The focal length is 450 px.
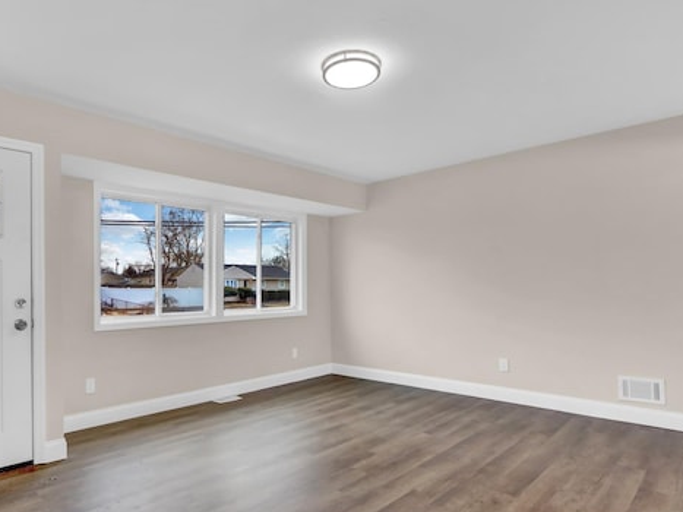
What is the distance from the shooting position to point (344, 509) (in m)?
2.39

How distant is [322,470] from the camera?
2.89 metres

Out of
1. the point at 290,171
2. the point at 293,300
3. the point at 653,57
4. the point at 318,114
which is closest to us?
the point at 653,57

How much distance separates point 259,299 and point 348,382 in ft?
4.93

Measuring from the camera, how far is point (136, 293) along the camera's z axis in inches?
166

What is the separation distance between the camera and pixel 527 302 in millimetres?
4691

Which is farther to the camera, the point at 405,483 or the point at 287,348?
the point at 287,348

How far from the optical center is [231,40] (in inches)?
97.8

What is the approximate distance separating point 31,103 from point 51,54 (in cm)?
65

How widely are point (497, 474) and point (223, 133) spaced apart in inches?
130

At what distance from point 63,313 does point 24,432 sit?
1.05 m

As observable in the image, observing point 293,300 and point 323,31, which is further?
point 293,300

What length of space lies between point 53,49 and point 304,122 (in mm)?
1842

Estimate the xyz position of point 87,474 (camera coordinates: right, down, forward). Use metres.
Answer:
(-1.62, 1.39, 2.68)

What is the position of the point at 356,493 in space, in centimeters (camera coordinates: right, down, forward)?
(8, 137, 258)

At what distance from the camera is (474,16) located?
242cm

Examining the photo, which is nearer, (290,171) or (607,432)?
(607,432)

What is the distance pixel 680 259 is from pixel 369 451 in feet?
9.69

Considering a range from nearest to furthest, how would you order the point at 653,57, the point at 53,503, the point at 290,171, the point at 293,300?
1. the point at 53,503
2. the point at 653,57
3. the point at 290,171
4. the point at 293,300

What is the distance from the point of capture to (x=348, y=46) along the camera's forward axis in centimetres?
261

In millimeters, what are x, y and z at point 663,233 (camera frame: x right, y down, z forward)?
(2625, -176, 4056)

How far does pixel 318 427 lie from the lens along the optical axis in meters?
3.75

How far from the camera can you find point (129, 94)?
3050 millimetres
